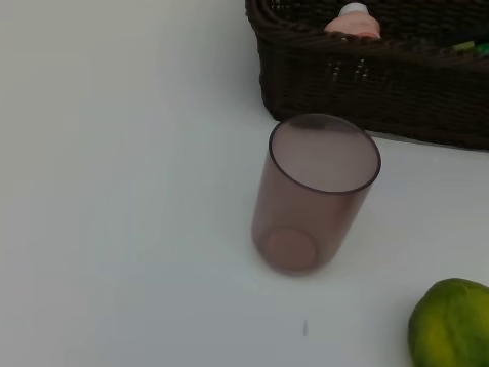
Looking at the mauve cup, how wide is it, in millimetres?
62 mm
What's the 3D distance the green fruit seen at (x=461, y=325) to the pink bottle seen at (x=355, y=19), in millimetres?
297 mm
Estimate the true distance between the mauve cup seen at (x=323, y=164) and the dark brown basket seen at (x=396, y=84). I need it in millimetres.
118 mm
